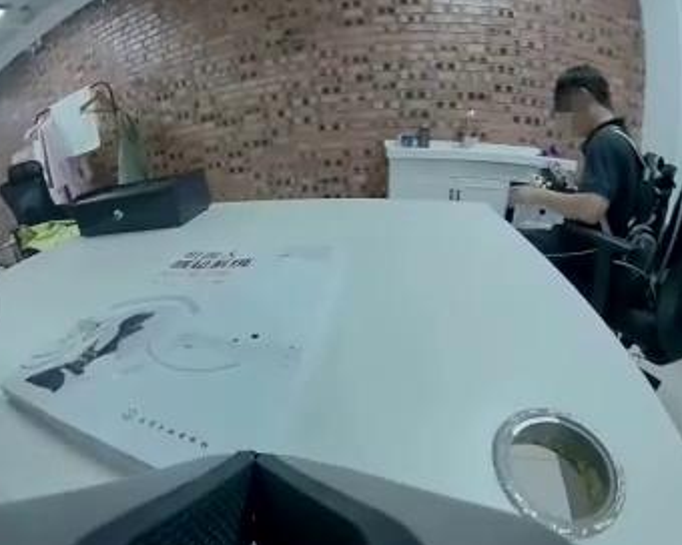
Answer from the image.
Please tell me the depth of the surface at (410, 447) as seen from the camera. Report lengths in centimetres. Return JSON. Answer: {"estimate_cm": 13.2}
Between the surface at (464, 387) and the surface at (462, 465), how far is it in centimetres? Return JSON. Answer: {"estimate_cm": 5.1}
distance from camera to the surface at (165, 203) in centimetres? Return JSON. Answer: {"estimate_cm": 43.5}
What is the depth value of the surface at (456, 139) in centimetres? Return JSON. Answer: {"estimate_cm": 191.4}
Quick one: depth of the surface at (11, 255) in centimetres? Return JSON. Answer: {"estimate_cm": 222.6}
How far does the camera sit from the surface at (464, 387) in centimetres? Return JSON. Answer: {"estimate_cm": 16.9}
